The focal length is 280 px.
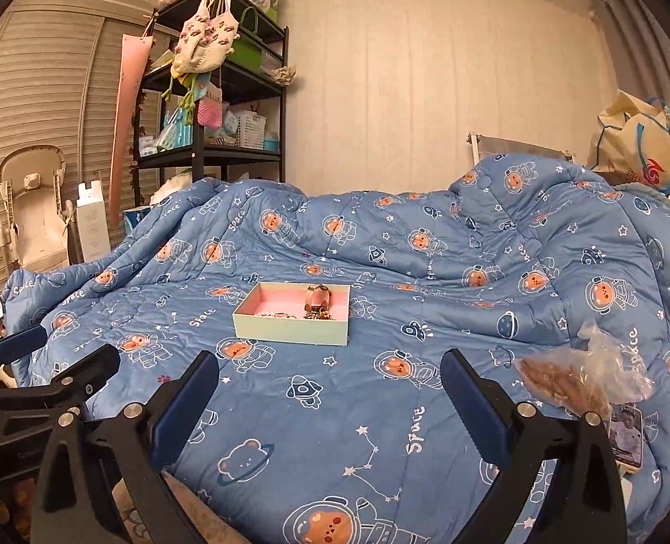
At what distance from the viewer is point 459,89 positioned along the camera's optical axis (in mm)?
1211

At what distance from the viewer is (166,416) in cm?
6.4

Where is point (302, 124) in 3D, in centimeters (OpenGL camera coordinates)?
(-19.7, 92.6, -155.5)

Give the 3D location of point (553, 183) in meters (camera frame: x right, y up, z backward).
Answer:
(0.616, 0.248, -0.568)

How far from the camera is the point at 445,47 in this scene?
1.14 metres

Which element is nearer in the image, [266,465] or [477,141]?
[266,465]

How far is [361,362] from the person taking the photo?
407 millimetres

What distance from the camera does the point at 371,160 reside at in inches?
59.61

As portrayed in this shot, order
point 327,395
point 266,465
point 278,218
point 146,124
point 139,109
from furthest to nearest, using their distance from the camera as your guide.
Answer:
1. point 146,124
2. point 139,109
3. point 278,218
4. point 327,395
5. point 266,465

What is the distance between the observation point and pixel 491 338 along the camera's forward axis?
1.453ft

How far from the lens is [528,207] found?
652mm

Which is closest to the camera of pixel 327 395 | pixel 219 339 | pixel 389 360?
pixel 327 395

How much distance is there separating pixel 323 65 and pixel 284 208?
1237 mm

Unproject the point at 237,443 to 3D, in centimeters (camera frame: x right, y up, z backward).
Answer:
(-10.3, -18.5, -24.4)

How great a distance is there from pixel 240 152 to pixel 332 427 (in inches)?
50.45

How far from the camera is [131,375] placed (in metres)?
0.31

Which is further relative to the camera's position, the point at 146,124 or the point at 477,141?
the point at 146,124

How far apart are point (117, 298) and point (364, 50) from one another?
1.76 metres

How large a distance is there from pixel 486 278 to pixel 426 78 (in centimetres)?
130.2

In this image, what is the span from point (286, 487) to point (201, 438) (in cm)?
11.1

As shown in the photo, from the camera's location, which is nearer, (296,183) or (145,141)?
(145,141)

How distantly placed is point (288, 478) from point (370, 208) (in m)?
0.78

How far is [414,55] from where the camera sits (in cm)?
121.4
